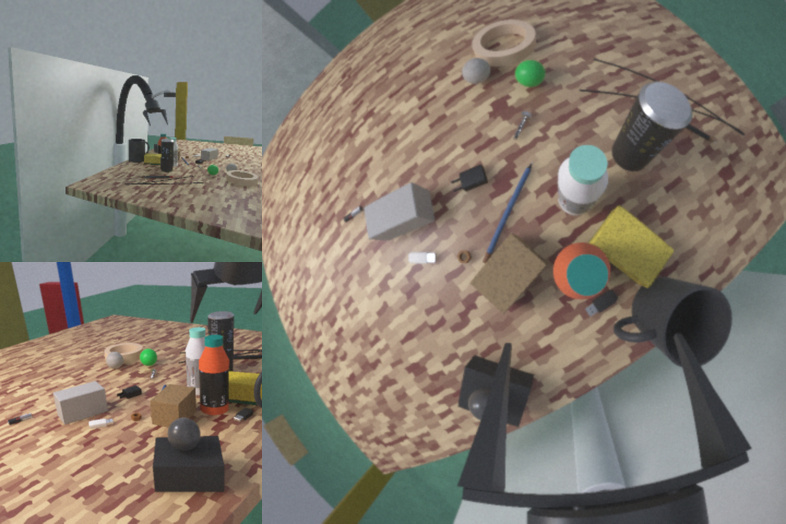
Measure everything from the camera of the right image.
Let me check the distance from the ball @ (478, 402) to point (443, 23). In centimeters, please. Roughly 65.7 centimeters
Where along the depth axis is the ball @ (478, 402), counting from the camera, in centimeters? Roughly 24.7 centimeters
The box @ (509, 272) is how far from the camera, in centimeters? Roughly 26.8 centimeters
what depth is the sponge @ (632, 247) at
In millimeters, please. Roughly 254 millimeters
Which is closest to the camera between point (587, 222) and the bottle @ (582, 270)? The bottle @ (582, 270)
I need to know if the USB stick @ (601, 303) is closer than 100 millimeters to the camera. No
